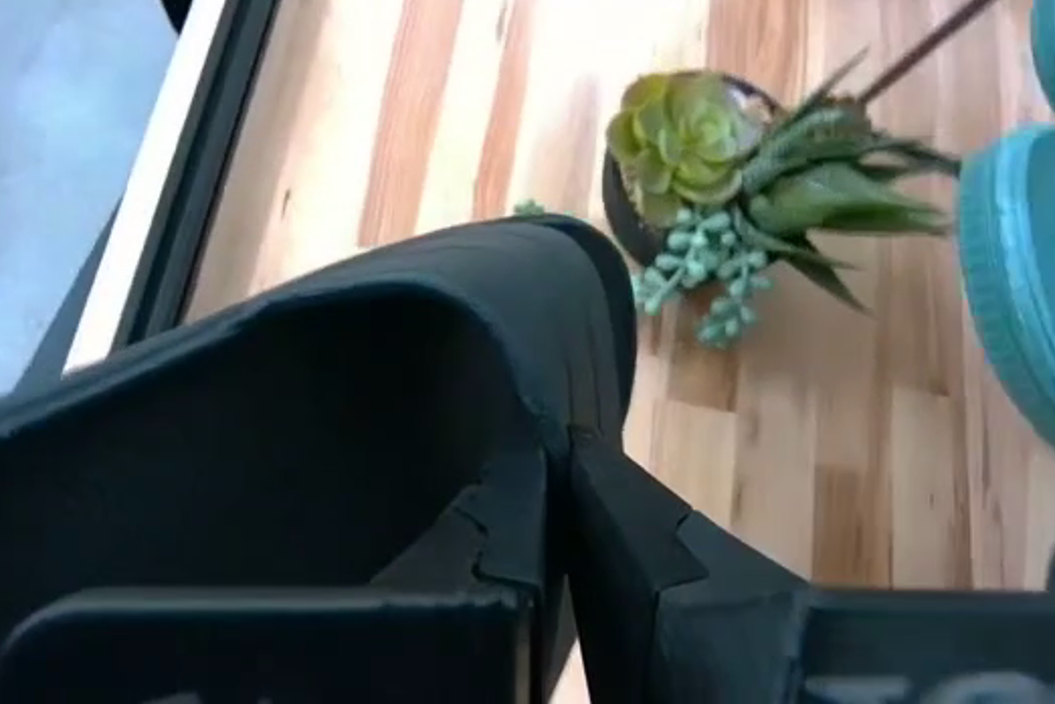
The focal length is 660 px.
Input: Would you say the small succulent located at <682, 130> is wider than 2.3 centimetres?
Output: Yes.
